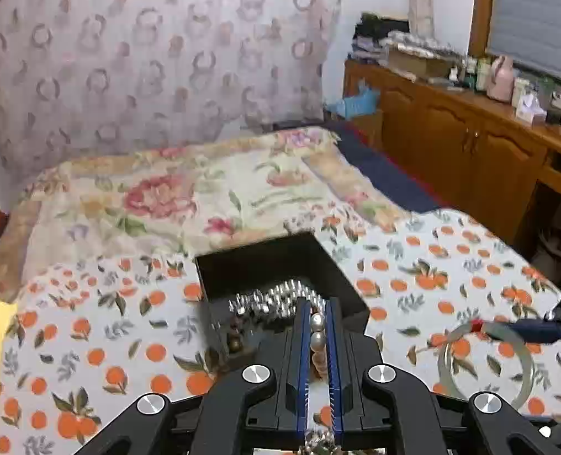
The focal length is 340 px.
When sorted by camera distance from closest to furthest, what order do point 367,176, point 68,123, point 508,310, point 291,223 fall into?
1. point 508,310
2. point 291,223
3. point 367,176
4. point 68,123

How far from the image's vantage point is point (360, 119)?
1.850 m

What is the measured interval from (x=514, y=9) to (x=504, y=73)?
0.480 m

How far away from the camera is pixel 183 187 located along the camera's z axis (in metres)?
1.129

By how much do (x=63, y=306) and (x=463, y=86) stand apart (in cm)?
198.1

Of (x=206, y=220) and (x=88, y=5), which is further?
(x=88, y=5)

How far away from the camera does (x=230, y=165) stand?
1259mm

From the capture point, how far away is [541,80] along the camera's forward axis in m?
1.171

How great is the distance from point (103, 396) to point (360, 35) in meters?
2.364

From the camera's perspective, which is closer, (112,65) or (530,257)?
(530,257)

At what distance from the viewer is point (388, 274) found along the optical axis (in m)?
0.392

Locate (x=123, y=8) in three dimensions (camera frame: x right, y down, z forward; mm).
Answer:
(-910, -1197, 1455)

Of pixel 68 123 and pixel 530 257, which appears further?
pixel 68 123

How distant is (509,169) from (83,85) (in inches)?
88.47

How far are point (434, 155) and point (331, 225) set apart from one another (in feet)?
3.755

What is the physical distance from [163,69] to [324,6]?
1.073 metres

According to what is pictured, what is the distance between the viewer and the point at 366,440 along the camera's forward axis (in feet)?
0.225

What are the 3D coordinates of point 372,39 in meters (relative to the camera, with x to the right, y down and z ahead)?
(0.569, -1.227, 1.905)

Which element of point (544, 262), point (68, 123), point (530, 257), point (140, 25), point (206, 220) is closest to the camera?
point (206, 220)

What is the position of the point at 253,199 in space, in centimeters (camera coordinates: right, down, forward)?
(-8.7, -8.8, 106.9)

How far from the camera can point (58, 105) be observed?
1587 millimetres

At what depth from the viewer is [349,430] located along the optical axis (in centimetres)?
6.9

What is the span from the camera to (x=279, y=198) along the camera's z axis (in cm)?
107.2
